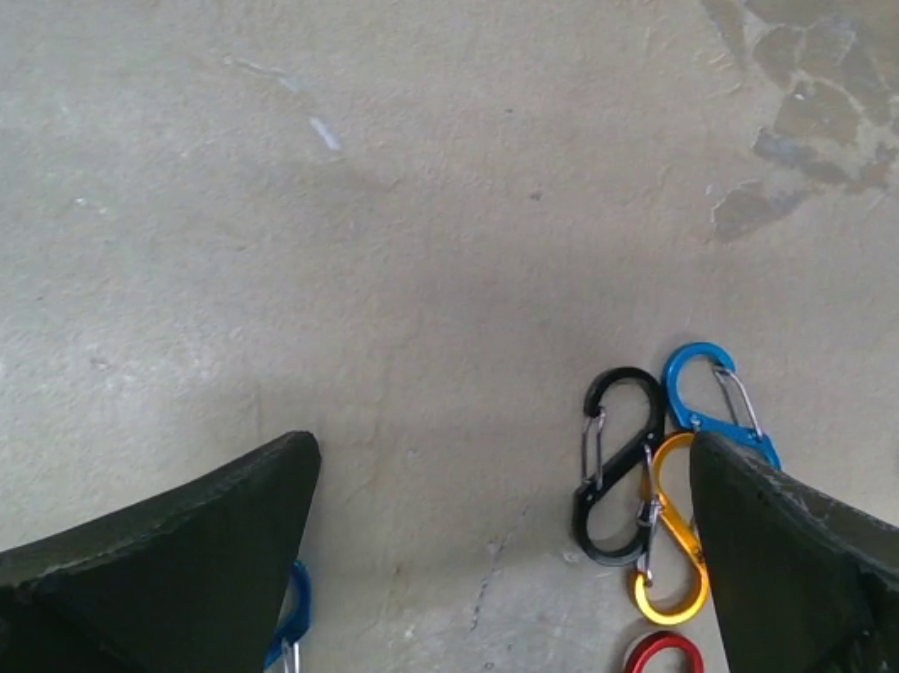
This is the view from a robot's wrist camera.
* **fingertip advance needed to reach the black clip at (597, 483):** 0.2 in
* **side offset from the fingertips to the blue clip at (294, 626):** 1.9 in left
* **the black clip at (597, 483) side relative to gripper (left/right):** right
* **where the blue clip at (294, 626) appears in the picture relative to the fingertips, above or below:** below
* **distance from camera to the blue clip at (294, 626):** 5.9 in
